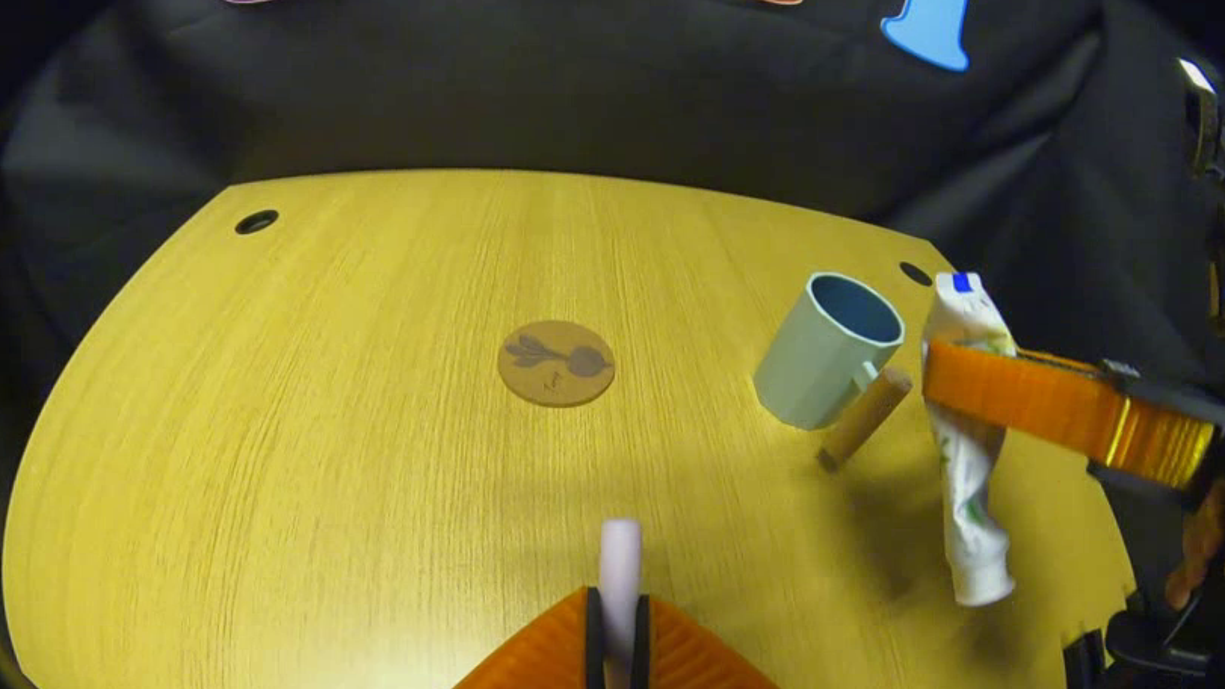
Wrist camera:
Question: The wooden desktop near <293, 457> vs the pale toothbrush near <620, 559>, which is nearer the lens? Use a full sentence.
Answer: Of the wooden desktop near <293, 457> and the pale toothbrush near <620, 559>, the one in front from the camera's view is the pale toothbrush.

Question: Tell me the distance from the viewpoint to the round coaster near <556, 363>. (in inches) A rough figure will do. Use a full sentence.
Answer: The camera is separated from the round coaster near <556, 363> by 13 inches.

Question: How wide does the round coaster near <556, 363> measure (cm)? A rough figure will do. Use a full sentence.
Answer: A grasp on the round coaster near <556, 363> requires a jaw opening of about 8 centimetres.

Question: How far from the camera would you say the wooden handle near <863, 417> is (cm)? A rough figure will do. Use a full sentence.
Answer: The distance from the camera to the wooden handle near <863, 417> is 27 centimetres.

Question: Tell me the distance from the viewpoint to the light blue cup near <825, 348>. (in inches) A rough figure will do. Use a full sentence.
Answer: The light blue cup near <825, 348> sits 11 inches from the camera.

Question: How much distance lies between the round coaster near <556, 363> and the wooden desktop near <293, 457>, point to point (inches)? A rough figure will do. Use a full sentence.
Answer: The distance from the round coaster near <556, 363> to the wooden desktop near <293, 457> is 8 inches.

